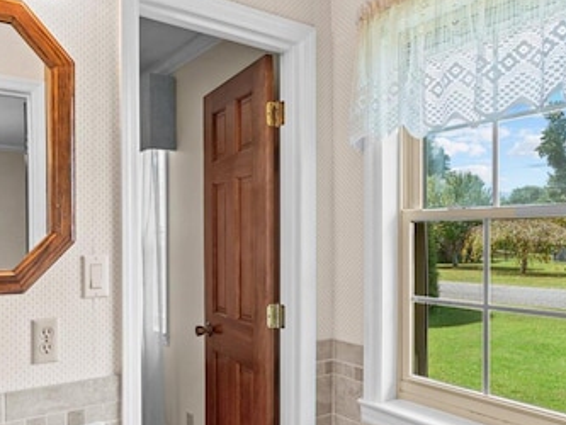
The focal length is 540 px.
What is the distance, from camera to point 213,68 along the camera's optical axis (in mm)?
2746

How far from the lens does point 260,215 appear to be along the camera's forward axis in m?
2.10

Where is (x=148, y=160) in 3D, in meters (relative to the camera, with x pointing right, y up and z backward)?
(-0.80, 0.31, -3.18)

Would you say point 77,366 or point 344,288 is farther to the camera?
point 344,288

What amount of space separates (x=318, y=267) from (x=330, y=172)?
0.36 meters

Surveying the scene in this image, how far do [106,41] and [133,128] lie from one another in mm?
248

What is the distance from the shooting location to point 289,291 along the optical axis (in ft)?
6.59

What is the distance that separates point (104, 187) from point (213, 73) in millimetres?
1415

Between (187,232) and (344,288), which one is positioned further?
(187,232)

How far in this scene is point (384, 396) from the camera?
6.13ft

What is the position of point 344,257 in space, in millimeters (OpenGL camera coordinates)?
(219, -170, -2038)

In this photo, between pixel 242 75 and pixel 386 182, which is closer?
pixel 386 182

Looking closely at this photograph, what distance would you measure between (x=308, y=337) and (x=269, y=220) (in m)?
0.46

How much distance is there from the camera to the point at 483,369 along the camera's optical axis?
1.72 meters

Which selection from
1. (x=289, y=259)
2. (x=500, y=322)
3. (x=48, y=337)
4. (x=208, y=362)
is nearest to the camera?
(x=48, y=337)

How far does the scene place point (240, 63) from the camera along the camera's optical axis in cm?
250

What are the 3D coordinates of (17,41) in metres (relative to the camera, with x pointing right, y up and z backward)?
(-0.68, 0.44, -1.36)

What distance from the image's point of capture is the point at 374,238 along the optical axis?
1913mm

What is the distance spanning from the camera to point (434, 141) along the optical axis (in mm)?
1899

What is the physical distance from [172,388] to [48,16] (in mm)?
2370

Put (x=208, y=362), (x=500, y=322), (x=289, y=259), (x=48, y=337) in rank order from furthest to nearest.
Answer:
(x=208, y=362), (x=289, y=259), (x=500, y=322), (x=48, y=337)

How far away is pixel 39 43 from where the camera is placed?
138cm

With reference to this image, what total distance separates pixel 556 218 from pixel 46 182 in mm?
1381
